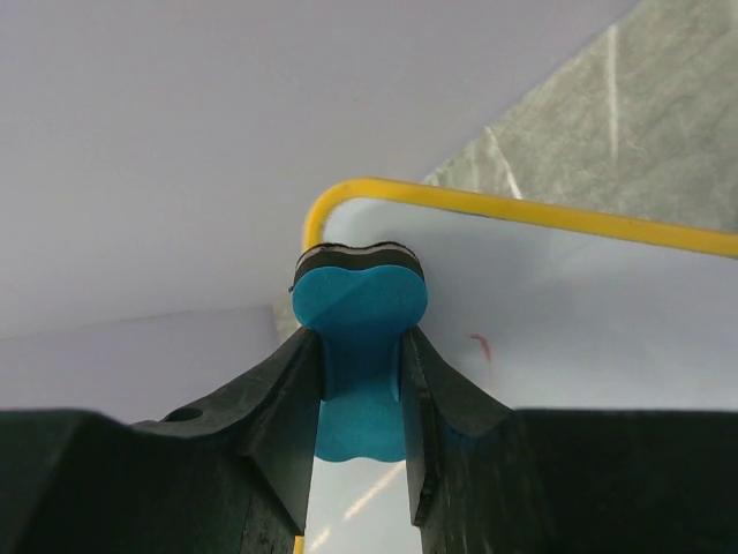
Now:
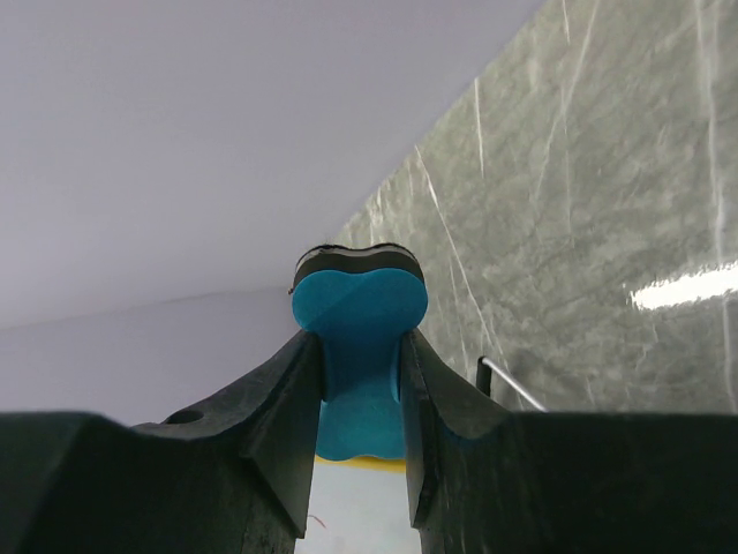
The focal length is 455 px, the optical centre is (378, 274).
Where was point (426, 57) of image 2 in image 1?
out of view
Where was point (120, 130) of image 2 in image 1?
[89, 52]
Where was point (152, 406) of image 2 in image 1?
hidden
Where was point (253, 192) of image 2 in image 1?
[263, 180]
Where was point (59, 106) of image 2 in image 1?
out of view
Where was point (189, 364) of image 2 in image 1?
[147, 397]
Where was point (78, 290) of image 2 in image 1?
[7, 305]
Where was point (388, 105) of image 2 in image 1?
[480, 60]
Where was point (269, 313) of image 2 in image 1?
[245, 336]
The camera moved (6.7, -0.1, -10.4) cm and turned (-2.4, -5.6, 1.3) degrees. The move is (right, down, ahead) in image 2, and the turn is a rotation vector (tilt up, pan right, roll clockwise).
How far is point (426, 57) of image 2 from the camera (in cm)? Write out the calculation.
In image 1: out of view, so can't triangulate
Depth by eye ≈ 28.5 cm
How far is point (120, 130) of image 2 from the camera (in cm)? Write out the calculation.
In image 1: (89, 52)
Lens distortion: small
Without the rotation = (89, 52) rotated by (2.4, 5.6, -1.3) degrees = (138, 47)
Shift in y = 47 − 130 = -83 px
Pixels from centre = 47 − 274 = -227 px
Depth = (focal length × move down − pixels from centre × move ahead) ÷ shift = (455 × (-0.1) − (-227) × (-10.4)) ÷ (-83) = (-45.5 − 2360.8) ÷ (-83) = -2406.3 ÷ (-83) = 29.0 cm
